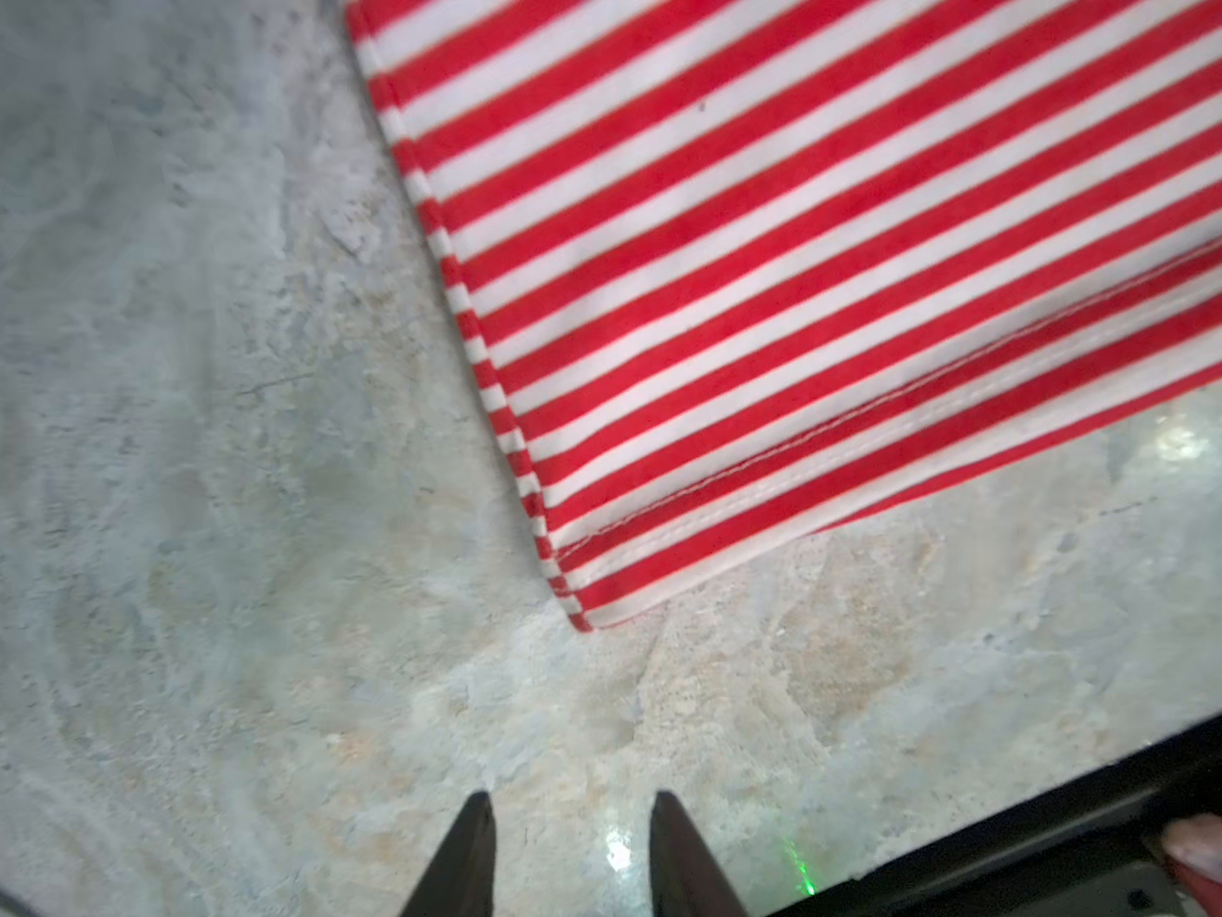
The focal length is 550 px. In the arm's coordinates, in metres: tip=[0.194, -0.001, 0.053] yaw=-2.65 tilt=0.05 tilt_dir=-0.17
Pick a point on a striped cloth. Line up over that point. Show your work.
Striped cloth: at (833, 250)
Going straight down, the gripper lands at: (572, 631)
Offset right in the picture ≈ 0.049 m
Offset up in the picture ≈ 0.083 m
Picture right, in the arm's axes = (cos(yaw), sin(yaw)) = (cos(-2.65), sin(-2.65)) = (-0.882, -0.472)
Picture up, in the arm's axes = (-sin(yaw), cos(yaw)) = (0.472, -0.882)
Move = offset right * picture right + offset up * picture up = 0.049 * (-0.882, -0.472) + 0.083 * (0.472, -0.882) = (-0.004, -0.096) m
New position = tip + move = (0.194, -0.001) + (-0.004, -0.096) = (0.190, -0.097) m
Length of the move = sqrt((-0.004)^2 + (-0.096)^2) = 0.096 m
Lined up already (within 0.02 m)? 0.096 >= 0.02, so no
